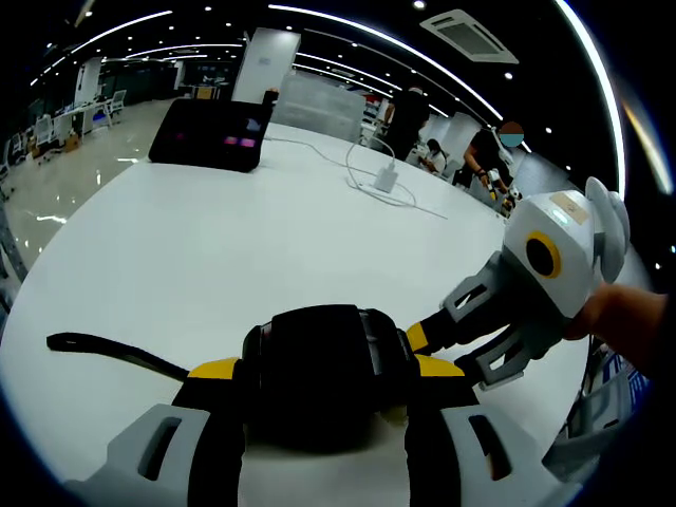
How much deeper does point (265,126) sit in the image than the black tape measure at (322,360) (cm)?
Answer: Point (265,126) is farther by 28.4 cm.
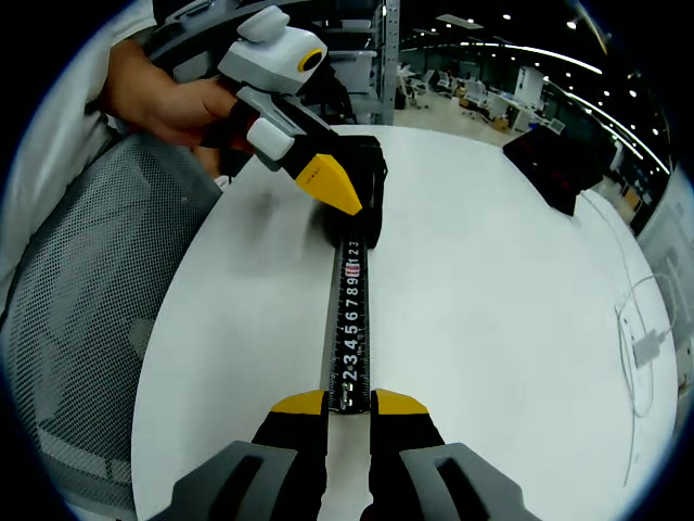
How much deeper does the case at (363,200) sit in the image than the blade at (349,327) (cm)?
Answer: The case at (363,200) is farther by 4.1 cm.
